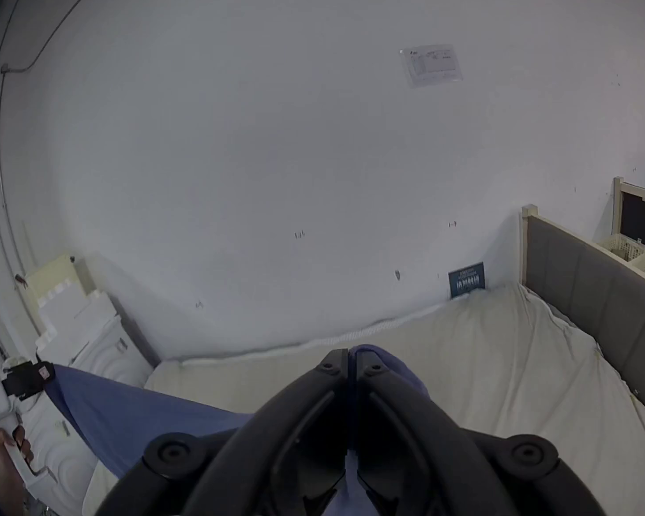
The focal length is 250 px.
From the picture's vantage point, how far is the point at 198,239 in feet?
3.450

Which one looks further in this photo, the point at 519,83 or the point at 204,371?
the point at 204,371

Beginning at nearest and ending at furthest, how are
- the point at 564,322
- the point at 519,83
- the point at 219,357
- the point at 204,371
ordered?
the point at 564,322
the point at 519,83
the point at 204,371
the point at 219,357

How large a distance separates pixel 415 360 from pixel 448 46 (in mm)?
1193

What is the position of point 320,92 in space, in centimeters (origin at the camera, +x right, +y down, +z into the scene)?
(-2.1, -59.6, 78.1)

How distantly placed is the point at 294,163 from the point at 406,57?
59.3 cm

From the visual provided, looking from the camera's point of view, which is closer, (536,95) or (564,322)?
(564,322)

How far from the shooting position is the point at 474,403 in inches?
21.07

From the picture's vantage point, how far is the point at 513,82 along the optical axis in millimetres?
649

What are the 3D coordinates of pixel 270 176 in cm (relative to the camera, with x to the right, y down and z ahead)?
(-20.4, -31.0, 91.9)

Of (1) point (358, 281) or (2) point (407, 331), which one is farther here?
(1) point (358, 281)

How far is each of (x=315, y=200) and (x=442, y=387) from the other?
2.587 ft

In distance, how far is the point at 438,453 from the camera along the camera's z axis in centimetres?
4.3

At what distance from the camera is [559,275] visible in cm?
61.0

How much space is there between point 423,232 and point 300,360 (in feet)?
2.399

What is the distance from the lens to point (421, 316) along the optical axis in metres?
0.977

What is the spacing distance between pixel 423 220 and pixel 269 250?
0.640 metres

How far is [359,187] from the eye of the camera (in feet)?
2.972

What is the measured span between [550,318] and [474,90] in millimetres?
910

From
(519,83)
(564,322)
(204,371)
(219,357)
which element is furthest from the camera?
(219,357)

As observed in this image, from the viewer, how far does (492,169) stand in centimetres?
81.3

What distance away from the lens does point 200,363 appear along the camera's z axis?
3.739ft

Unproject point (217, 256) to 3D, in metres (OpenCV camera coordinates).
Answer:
(-0.474, -0.001, 1.073)
